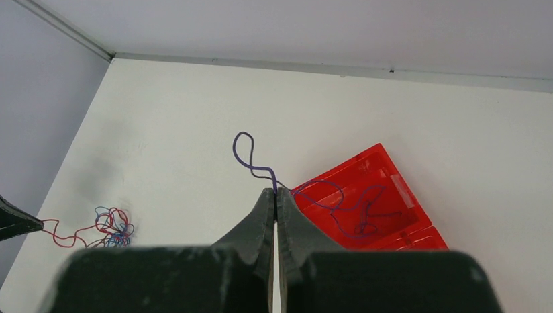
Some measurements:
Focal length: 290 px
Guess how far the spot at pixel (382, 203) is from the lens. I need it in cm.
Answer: 42.7 cm.
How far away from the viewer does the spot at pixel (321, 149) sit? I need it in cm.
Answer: 49.9 cm.
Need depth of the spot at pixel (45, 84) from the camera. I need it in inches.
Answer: 30.2 in.
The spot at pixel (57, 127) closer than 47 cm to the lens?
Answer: Nope.
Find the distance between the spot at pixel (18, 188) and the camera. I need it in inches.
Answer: 30.3 in.
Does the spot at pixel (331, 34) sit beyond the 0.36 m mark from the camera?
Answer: Yep.
